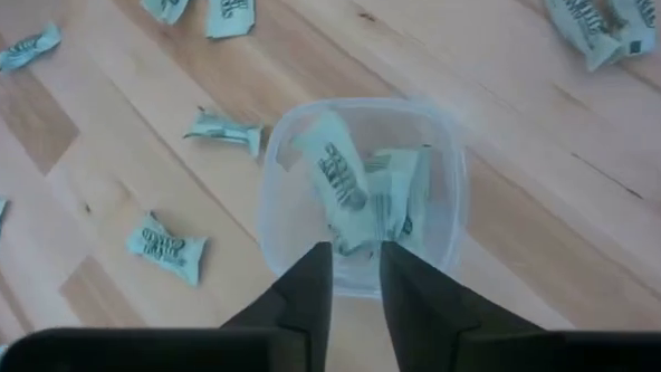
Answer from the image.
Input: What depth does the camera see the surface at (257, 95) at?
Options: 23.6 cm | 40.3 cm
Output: 23.6 cm
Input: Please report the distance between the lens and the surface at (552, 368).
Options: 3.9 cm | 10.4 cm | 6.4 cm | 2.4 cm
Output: 3.9 cm
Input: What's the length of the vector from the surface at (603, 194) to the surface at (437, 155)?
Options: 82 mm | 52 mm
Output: 82 mm
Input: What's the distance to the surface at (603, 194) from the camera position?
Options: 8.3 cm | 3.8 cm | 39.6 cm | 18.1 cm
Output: 18.1 cm
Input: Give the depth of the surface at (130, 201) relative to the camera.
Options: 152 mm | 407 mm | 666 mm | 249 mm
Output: 249 mm
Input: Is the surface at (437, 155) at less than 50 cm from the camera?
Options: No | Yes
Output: Yes
